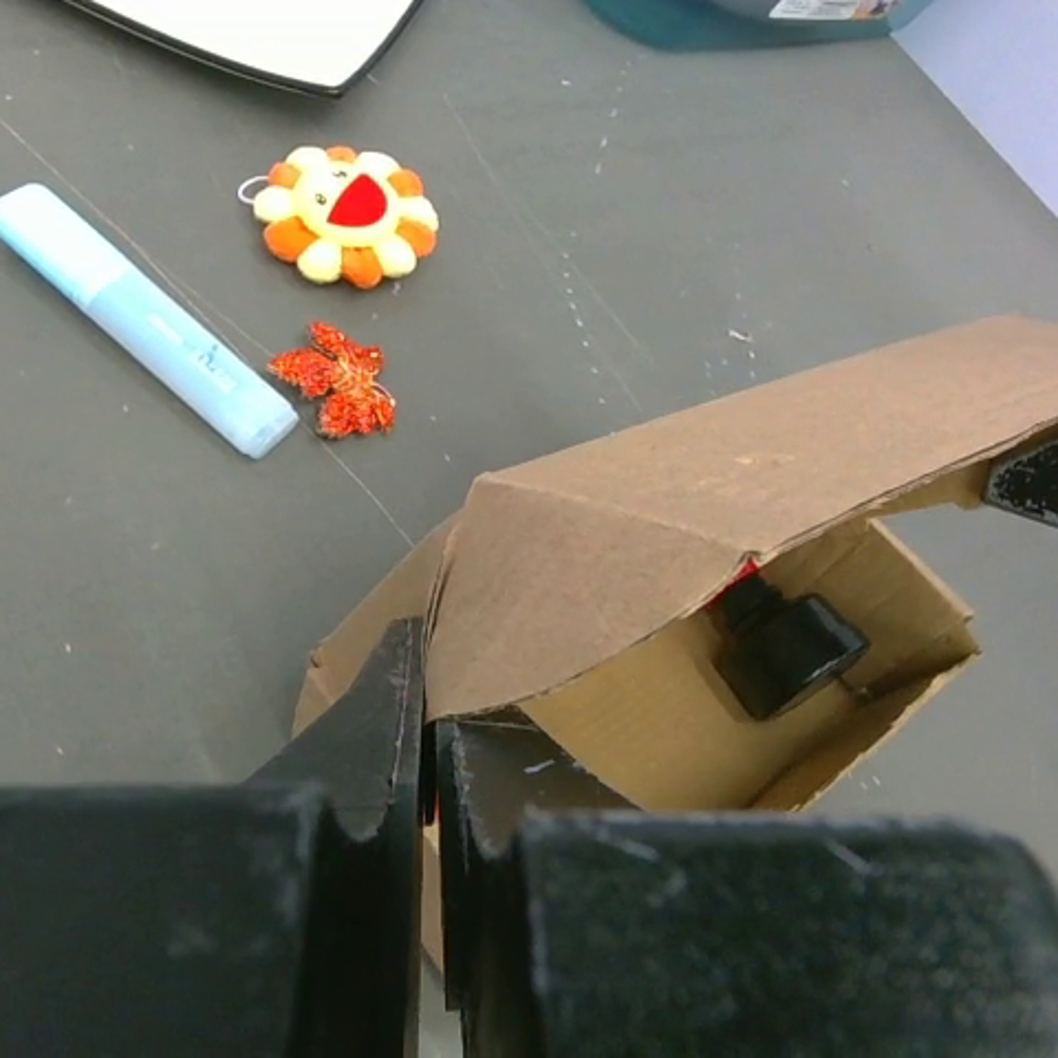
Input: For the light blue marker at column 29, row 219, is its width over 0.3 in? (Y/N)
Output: Y
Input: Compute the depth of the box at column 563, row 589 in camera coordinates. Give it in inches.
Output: 4
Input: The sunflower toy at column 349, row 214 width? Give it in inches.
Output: 3
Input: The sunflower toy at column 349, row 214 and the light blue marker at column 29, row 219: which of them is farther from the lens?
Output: sunflower toy
